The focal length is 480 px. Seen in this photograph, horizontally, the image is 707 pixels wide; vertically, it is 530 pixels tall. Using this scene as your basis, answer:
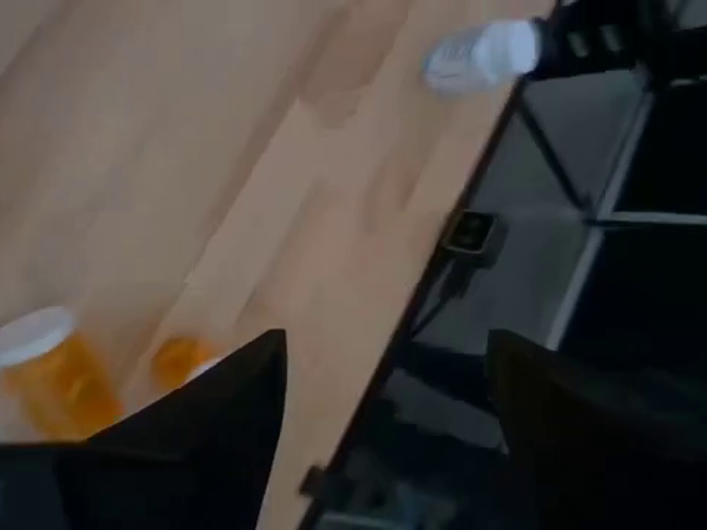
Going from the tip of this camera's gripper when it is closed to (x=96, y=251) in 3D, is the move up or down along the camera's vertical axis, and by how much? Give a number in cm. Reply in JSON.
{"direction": "up", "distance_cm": 2.8}

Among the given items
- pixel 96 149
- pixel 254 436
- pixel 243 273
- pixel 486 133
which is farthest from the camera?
pixel 486 133

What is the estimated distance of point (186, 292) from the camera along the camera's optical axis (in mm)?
309

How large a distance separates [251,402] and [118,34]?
26.6 centimetres

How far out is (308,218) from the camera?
361 mm

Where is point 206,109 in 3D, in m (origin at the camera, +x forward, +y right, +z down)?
(0.300, -0.093, -0.098)

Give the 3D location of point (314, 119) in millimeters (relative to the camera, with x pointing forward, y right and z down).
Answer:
(351, -29, -106)

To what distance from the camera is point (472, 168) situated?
0.472 metres

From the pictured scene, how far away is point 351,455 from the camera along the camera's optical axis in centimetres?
42.8

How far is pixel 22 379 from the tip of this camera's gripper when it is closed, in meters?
0.218

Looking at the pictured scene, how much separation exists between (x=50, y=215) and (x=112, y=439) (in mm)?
244

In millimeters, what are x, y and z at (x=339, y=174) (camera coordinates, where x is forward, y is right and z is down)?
(373, -11, -70)

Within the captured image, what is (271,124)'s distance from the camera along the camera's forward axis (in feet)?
1.082

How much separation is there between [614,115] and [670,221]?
667mm

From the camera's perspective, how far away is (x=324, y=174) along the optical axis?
0.364m

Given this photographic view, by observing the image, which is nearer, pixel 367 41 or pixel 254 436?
pixel 254 436

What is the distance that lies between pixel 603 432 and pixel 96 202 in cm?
27.8

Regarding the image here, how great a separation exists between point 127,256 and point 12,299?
62 mm

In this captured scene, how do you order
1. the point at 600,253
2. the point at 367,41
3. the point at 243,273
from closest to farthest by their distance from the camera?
the point at 243,273 < the point at 367,41 < the point at 600,253

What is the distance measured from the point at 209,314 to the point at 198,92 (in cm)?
14.3

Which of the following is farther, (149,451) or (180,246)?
(180,246)

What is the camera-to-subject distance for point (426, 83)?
0.417 metres

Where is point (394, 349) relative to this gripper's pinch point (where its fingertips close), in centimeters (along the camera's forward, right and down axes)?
(32.2, 2.7, 5.7)

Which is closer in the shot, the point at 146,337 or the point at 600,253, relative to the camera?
the point at 146,337

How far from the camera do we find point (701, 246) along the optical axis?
6.748 feet

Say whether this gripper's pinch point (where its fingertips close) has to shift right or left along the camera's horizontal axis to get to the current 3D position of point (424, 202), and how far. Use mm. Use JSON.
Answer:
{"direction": "right", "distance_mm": 56}

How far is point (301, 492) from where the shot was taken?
0.397m
